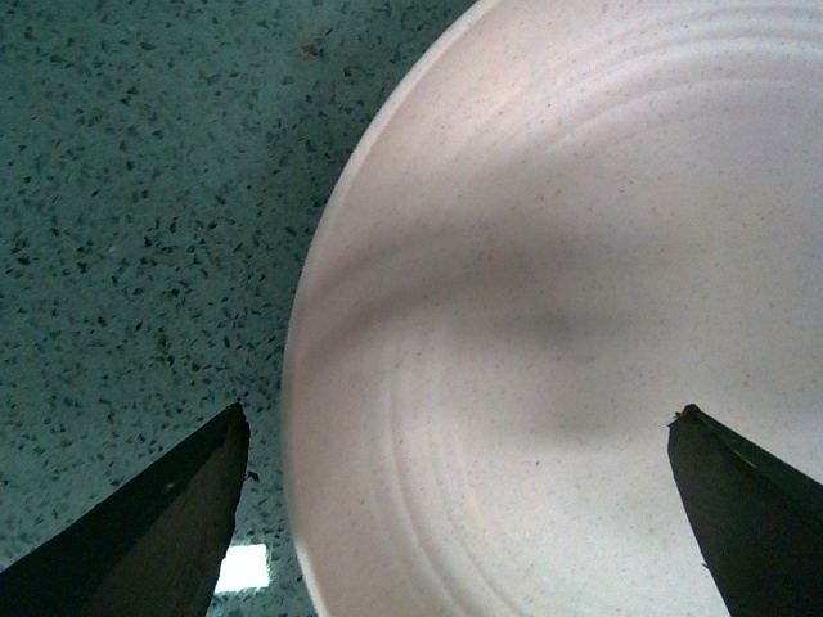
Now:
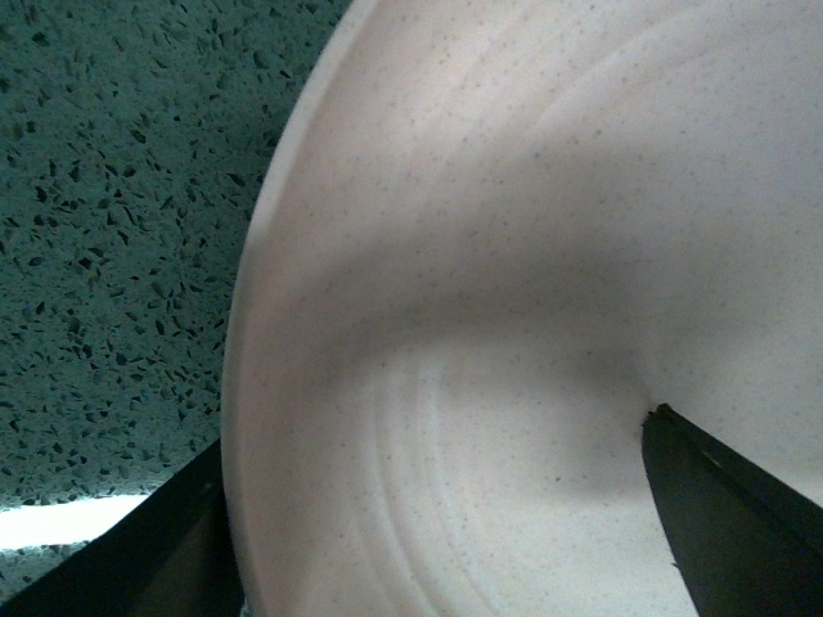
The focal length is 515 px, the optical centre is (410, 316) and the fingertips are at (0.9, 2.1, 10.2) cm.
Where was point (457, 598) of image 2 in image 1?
[456, 566]
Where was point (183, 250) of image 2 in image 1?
[248, 283]
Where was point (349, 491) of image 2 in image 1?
[368, 463]
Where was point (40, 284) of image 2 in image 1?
[140, 308]
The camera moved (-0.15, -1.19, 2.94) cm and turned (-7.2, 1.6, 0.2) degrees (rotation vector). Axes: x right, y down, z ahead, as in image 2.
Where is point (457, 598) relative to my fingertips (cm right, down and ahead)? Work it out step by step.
In image 1: (456, 566)
Lens distortion: small
Without the rotation = (456, 566) rotated by (7.2, -1.6, -0.2) degrees = (440, 490)
Shift in y = 490 - 598 = -108 px
Pixels from centre = 490 - 316 = 174 px
Depth = (focal length * move down - pixels from centre * move ahead) / shift = (515 * (-1.19) - 174 * 2.94) / (-108) = (-612.85 - 511.56) / (-108) = -1124.41 / (-108) = 10.4 cm
Right of the camera = (x - centre x) * depth / focal length = (457 - 410) * 10.4 / 515 = 0.9 cm
Down from the camera = (y - centre y) * depth / focal length = (598 - 316) * 10.4 / 515 = 5.7 cm
From the fingertips = (right, down, depth) - fingertips = (0.9, 5.7, 10.4) - (0.9, 2.1, 10.2) = (0.0, 3.6, 0.2) cm
Between the fingers? no
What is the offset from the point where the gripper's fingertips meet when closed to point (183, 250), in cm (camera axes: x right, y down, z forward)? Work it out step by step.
In image 1: (248, 283)
Lens distortion: small
Without the rotation = (248, 283) rotated by (7.2, -1.6, -0.2) degrees = (229, 217)
Shift in x = 229 - 183 = 46 px
Pixels from centre = 229 - 410 = -181 px
Depth = (focal length * move right - pixels from centre * move ahead) / shift = (515 * (-0.15) - (-181) * 2.94) / 46 = (-77.25 - (-532.14)) / 46 = 454.89 / 46 = 9.9 cm
Right of the camera = (x - centre x) * depth / focal length = (183 - 410) * 9.9 / 515 = -4.4 cm
Down from the camera = (y - centre y) * depth / focal length = (250 - 316) * 9.9 / 515 = -1.3 cm
From the fingertips = (right, down, depth) - fingertips = (-4.4, -1.3, 9.9) - (0.9, 2.1, 10.2) = (-5.3, -3.4, -0.3) cm
Between the fingers? no
